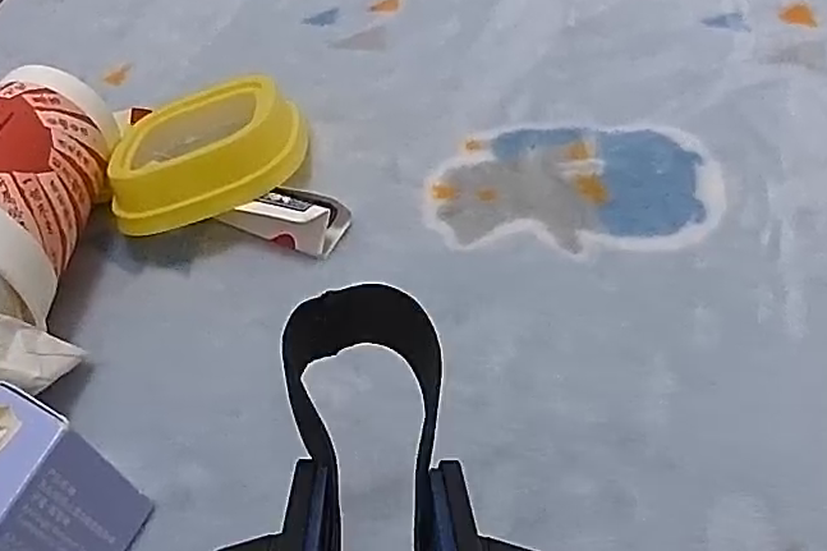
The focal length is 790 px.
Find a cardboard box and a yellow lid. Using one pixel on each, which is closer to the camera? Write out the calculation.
Cardboard box: pixel (13, 529), depth ~ 15.2 cm
Yellow lid: pixel (226, 143), depth ~ 23.6 cm
Comparison: 15.2 < 23.6
Closer to the camera: cardboard box
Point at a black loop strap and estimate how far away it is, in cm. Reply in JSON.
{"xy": [382, 316], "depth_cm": 13.0}
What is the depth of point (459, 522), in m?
0.10
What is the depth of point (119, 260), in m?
0.26
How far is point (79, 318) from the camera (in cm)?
24.9
